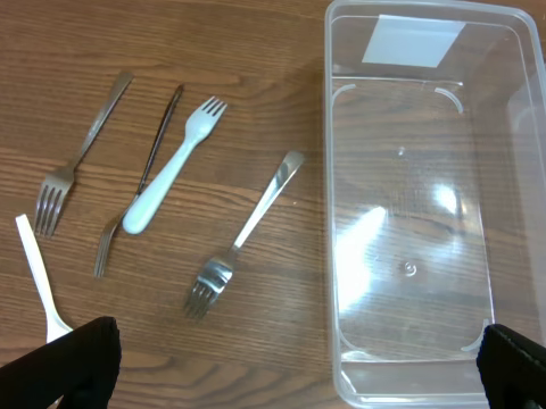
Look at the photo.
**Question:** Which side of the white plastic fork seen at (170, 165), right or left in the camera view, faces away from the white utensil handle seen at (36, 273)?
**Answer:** right

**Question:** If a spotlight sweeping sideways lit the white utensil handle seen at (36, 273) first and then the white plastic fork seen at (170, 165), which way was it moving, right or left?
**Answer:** right

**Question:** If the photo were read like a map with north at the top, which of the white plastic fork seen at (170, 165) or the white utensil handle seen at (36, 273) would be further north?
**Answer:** the white plastic fork

